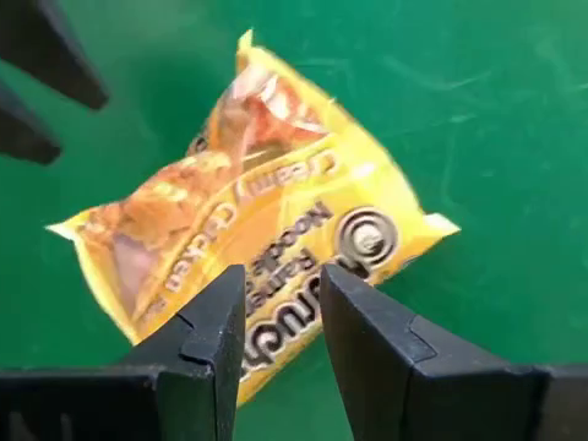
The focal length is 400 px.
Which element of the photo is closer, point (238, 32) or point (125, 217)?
point (125, 217)

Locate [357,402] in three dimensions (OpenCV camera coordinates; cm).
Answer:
(1.3, 3.7, 8.2)

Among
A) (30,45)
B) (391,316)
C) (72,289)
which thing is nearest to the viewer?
(391,316)

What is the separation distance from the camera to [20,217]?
9.30 inches

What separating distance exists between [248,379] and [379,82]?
0.147 m

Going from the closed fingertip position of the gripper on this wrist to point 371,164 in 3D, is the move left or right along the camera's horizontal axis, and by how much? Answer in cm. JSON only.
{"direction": "right", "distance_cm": 3.0}

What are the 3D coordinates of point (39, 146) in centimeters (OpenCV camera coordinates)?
(-8.6, -2.5, 12.7)

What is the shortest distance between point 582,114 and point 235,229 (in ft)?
0.487

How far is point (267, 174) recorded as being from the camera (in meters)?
0.154

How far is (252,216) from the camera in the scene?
0.515 ft

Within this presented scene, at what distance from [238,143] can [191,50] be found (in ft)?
0.336

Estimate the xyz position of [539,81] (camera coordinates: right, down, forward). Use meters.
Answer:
(0.103, -0.059, 0.180)

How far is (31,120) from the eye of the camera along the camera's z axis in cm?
12.2

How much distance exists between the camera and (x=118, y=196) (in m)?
0.221

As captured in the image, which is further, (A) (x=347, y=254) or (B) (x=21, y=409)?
(A) (x=347, y=254)

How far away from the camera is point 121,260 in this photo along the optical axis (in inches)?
6.71

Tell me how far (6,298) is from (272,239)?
18.9cm

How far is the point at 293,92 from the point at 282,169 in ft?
0.104

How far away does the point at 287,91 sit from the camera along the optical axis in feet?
0.519

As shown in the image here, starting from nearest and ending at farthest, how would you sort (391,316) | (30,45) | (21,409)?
1. (21,409)
2. (391,316)
3. (30,45)

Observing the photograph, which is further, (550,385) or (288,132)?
(288,132)

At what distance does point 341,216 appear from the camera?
0.506 ft

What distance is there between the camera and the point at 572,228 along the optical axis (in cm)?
16.8

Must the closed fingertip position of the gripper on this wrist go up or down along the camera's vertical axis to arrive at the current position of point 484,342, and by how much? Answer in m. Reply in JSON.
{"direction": "down", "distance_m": 0.030}

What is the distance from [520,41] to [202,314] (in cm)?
18.6

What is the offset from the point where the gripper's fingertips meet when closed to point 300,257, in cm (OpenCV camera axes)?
(0.3, -0.4, 4.5)

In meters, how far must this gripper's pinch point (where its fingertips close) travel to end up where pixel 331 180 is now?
0.058
